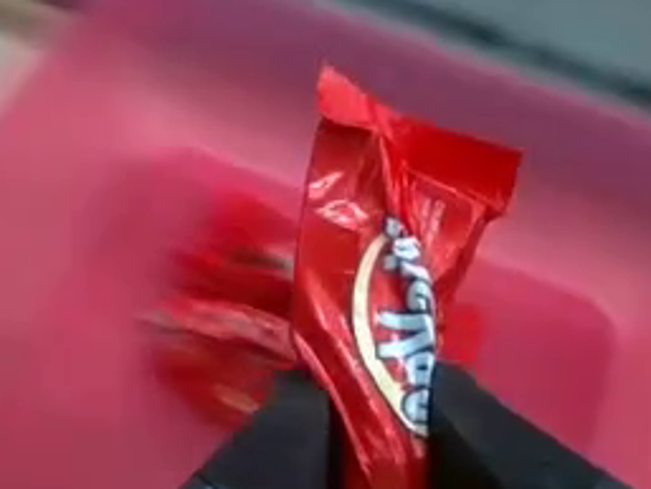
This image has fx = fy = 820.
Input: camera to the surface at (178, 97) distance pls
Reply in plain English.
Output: The estimated depth of the surface at (178, 97) from the camera is 25.7 cm.
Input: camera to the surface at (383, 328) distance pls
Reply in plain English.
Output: The estimated depth of the surface at (383, 328) from the camera is 10.1 cm.
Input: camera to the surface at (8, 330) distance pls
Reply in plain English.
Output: The estimated depth of the surface at (8, 330) from the camera is 23.1 cm.
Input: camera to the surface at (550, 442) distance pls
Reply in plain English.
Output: The estimated depth of the surface at (550, 442) from the camera is 8.2 cm.
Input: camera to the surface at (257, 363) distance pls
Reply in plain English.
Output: The estimated depth of the surface at (257, 363) from the camera is 21.7 cm.
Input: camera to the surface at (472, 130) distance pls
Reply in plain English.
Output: The estimated depth of the surface at (472, 130) from the camera is 23.1 cm.
